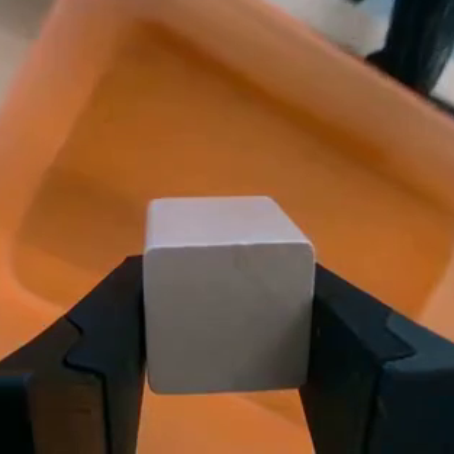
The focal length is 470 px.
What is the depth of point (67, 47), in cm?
14.0
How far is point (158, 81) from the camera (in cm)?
18.4
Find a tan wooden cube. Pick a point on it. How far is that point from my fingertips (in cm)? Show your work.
Where the fingertips would meet: pixel (216, 274), depth ≈ 10.9 cm
Tan wooden cube: pixel (227, 292), depth ≈ 8.3 cm
Forward = object depth - fingertip depth = 8.3 - 10.9 = -2.6 cm
Right of the fingertips ≈ -0.1 cm
Down from the fingertips ≈ -0.1 cm
Distance = √(forward² + right² + down²) = √((-2.6)² + (-0.1)² + (-0.1)²) = 2.6 cm
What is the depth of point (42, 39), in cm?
12.0
